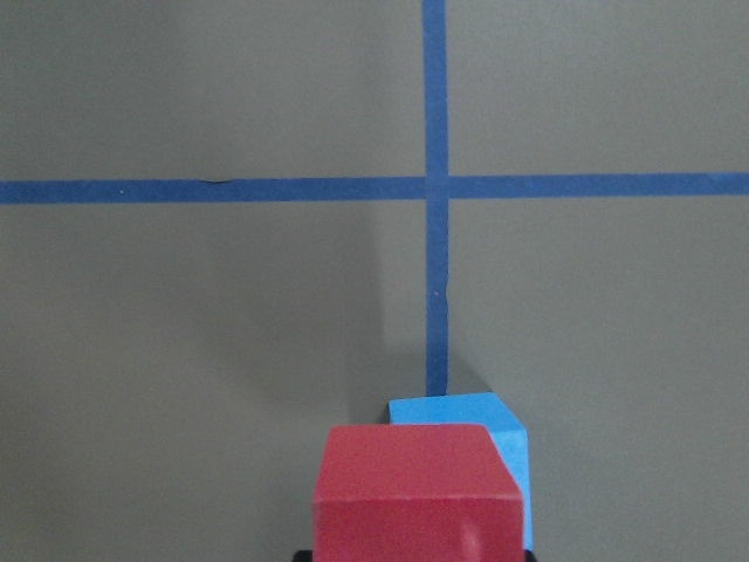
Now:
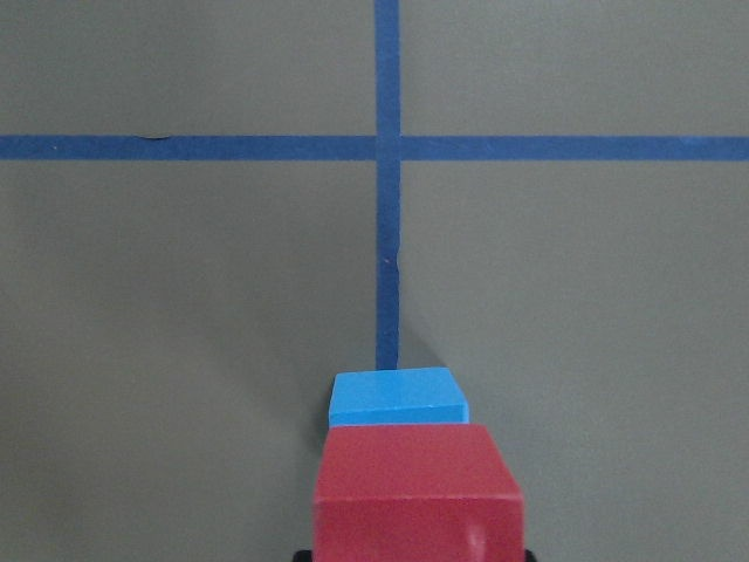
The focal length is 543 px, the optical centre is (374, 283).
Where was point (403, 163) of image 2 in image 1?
[451, 201]
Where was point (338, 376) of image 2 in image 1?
[390, 403]
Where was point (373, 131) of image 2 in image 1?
[423, 172]
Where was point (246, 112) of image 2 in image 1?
[303, 157]
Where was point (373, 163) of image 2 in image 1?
[423, 201]
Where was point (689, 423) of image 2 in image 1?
[722, 441]
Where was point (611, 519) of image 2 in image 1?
[650, 533]
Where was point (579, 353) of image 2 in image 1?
[618, 377]
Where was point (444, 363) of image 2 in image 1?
[491, 389]
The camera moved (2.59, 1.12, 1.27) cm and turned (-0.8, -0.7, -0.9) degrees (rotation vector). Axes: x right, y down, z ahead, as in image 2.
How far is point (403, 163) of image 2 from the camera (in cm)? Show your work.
In image 1: (451, 201)
Lens distortion: small
Corrected for the turn = (451, 201) rotated by (0.8, 0.7, 0.9) degrees = (459, 194)
Parallax in x = 459 - 403 = 56 px
Pixels from centre = 459 - 374 = 85 px
Depth = (focal length × move right - pixels from centre × move ahead) / parallax = (543 × 2.59 - 85 × 1.27) / 56 = (1406.37 - 107.95) / 56 = 1298.42 / 56 = 23.2 cm
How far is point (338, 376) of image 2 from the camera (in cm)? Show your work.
In image 1: (390, 403)
Lens distortion: small
Corrected for the turn = (390, 403) rotated by (0.8, 0.7, 0.9) degrees = (395, 395)
Parallax in x = 395 - 338 = 57 px
Pixels from centre = 395 - 374 = 21 px
Depth = (focal length × move right - pixels from centre × move ahead) / parallax = (543 × 2.59 - 21 × 1.27) / 57 = (1406.37 - 26.67) / 57 = 1379.7 / 57 = 24.2 cm
